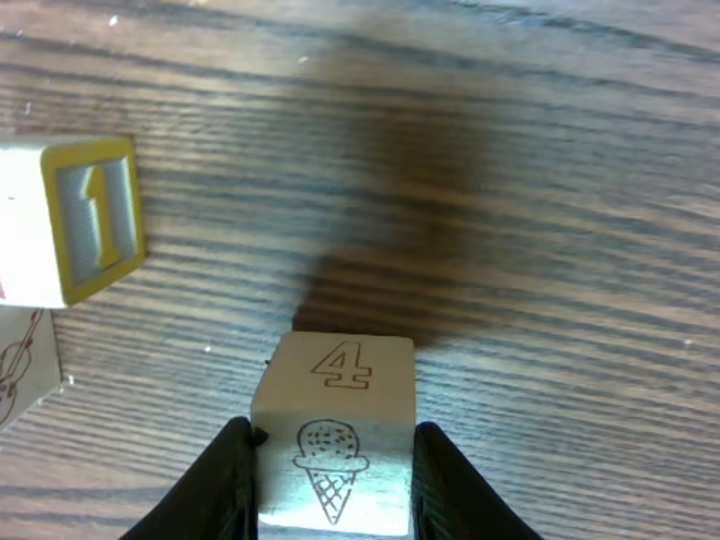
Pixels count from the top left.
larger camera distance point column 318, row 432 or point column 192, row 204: point column 192, row 204
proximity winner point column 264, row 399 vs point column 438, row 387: point column 264, row 399
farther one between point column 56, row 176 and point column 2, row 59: point column 2, row 59
